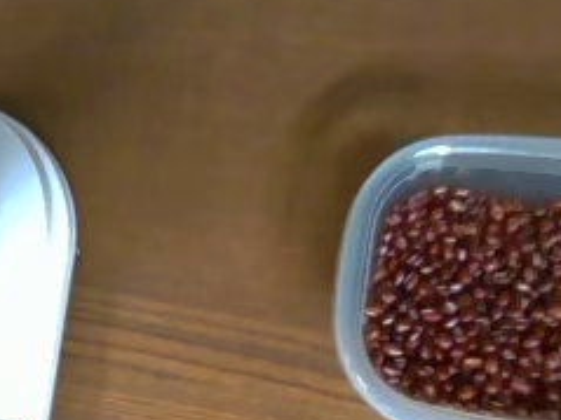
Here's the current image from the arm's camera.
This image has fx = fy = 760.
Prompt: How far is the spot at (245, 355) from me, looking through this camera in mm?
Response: ~371 mm.

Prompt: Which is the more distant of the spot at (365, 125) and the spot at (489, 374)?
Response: The spot at (365, 125).

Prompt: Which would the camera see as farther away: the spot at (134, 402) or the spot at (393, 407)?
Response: The spot at (134, 402).

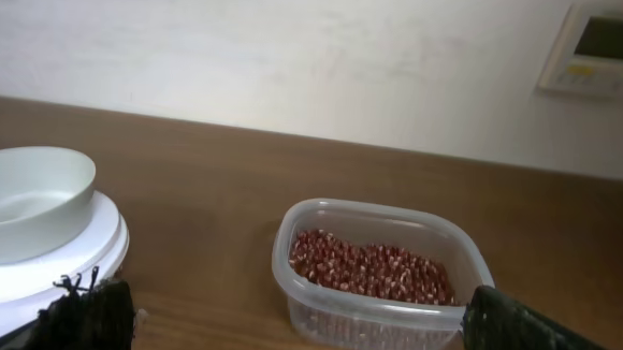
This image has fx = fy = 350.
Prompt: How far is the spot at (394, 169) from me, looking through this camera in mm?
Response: ~563 mm.

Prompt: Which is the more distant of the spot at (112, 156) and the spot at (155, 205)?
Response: The spot at (112, 156).

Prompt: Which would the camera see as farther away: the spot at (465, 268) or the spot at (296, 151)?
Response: The spot at (296, 151).

